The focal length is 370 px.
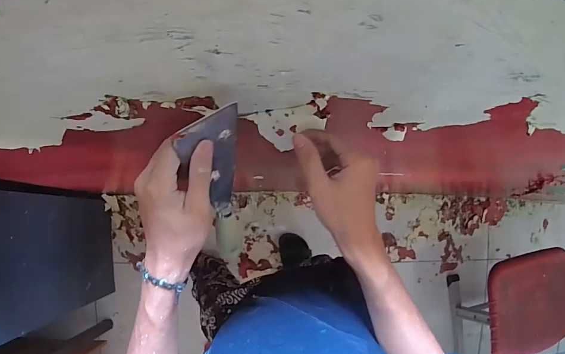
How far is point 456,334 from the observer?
137.8 cm

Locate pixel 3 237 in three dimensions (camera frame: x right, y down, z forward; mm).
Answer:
(-750, 131, 764)

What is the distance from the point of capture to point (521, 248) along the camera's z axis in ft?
4.908

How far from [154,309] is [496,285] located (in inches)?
45.30

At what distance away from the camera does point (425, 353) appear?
37.3 centimetres

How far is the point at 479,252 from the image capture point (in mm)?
1489

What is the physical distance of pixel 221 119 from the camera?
1.059ft

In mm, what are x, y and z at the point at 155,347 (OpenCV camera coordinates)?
(-135, 179, 340)

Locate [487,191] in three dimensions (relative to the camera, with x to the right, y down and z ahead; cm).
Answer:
(98.4, 3.0, 155.3)

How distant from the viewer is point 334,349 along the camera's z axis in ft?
0.962

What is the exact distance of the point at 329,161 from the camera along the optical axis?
0.408m

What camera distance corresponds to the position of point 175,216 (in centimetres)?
30.8

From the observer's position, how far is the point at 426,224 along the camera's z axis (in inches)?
59.37

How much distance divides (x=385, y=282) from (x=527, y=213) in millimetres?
1622

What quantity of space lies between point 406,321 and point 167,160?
31.1 cm
